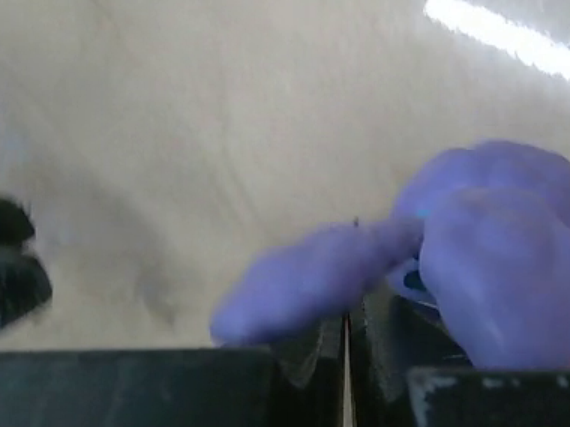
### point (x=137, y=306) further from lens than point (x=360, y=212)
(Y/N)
Y.

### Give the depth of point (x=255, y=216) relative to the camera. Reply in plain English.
The depth is 17.3 centimeters.

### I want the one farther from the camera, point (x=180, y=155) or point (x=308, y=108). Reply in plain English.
Point (x=180, y=155) is more distant.

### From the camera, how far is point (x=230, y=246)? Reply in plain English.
Close to 17.9 centimeters.

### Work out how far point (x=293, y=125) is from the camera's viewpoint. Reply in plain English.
Close to 16.6 centimeters.

